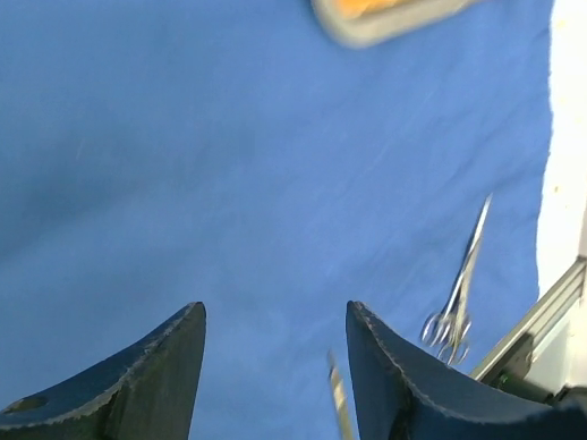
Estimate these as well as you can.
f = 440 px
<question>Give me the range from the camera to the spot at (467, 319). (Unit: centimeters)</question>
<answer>That's 45.6 centimeters.</answer>
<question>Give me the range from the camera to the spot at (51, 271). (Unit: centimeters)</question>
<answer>That's 18.5 centimeters.</answer>
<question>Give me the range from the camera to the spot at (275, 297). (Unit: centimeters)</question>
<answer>That's 27.1 centimeters.</answer>
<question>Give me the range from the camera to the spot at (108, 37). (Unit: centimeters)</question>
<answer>That's 18.1 centimeters.</answer>
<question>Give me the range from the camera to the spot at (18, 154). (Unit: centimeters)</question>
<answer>That's 16.9 centimeters.</answer>
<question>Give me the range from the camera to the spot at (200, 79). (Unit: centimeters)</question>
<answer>That's 21.0 centimeters.</answer>
